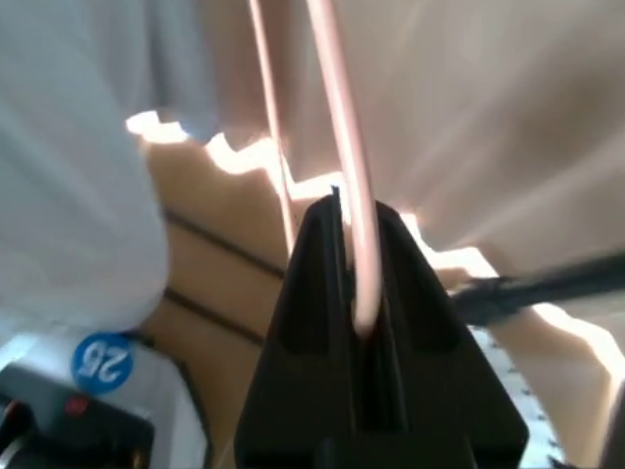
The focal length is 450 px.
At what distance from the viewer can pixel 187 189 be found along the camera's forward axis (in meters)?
1.038

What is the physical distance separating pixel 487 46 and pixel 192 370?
0.823 metres

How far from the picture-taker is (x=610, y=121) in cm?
50.0

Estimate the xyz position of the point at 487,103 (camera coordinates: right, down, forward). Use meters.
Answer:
(0.226, -0.167, 0.574)

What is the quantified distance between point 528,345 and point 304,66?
2.797 ft

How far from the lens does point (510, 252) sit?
93.5cm

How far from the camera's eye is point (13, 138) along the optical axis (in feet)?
1.292

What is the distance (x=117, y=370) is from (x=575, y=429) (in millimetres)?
1033

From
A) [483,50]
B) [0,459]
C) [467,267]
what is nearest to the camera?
[483,50]

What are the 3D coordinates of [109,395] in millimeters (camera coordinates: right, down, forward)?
(-319, 255, 714)

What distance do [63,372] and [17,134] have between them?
1.548 ft

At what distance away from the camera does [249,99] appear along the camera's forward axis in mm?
900

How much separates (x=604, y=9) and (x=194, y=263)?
0.850 m

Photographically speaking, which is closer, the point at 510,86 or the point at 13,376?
the point at 510,86

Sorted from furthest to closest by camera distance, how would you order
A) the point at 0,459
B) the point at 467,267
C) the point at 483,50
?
the point at 467,267 > the point at 0,459 > the point at 483,50

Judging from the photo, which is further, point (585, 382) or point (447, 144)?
point (585, 382)

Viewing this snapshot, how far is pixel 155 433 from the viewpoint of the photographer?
0.707 metres

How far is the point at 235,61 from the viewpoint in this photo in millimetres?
782

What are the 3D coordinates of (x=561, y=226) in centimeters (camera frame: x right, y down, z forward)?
(42.3, -1.4, 75.6)

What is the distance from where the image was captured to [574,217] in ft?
2.348

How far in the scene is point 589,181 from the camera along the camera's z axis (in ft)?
2.022

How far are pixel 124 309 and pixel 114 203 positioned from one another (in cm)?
20.7
